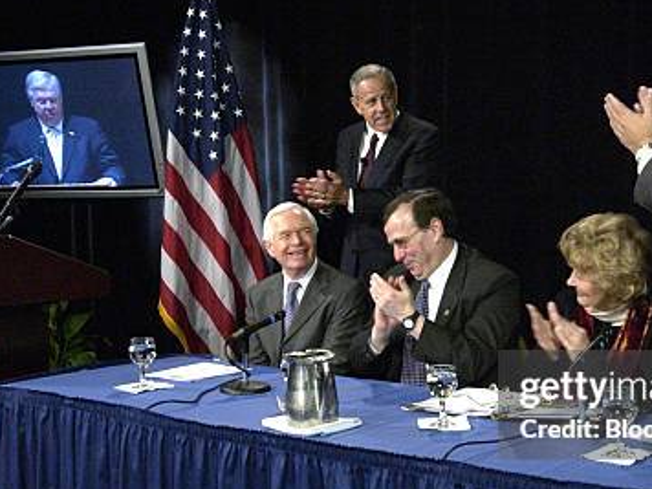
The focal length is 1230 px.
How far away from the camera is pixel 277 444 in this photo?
272 cm

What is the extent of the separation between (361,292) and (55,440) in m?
1.09

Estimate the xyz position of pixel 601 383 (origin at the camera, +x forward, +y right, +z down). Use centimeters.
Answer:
(266, 60, 31)

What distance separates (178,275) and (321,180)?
697mm

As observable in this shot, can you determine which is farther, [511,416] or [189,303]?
[189,303]

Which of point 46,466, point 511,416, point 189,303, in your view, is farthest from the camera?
point 189,303

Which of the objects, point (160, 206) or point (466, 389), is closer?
point (466, 389)

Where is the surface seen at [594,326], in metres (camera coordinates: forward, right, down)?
(3.08, 0.68, 0.21)

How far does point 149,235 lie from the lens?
7009 millimetres

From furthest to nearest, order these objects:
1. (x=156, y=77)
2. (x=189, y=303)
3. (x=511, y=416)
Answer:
(x=156, y=77) > (x=189, y=303) > (x=511, y=416)

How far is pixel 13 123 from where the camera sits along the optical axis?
18.2ft

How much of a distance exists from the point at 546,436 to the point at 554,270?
8.60 ft

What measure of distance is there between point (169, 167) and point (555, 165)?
5.15 feet

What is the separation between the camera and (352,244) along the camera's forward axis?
15.7 ft

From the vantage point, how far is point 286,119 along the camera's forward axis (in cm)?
626

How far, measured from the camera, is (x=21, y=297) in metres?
3.70

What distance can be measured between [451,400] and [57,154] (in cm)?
308

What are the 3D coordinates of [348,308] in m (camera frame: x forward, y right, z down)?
(3.84, 0.07, 0.20)

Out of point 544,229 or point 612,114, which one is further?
point 544,229

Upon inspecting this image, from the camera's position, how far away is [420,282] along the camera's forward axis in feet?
11.8

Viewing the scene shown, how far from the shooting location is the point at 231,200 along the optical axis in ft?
16.3

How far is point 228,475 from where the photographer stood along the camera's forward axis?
2820 millimetres

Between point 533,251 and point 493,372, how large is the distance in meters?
1.77
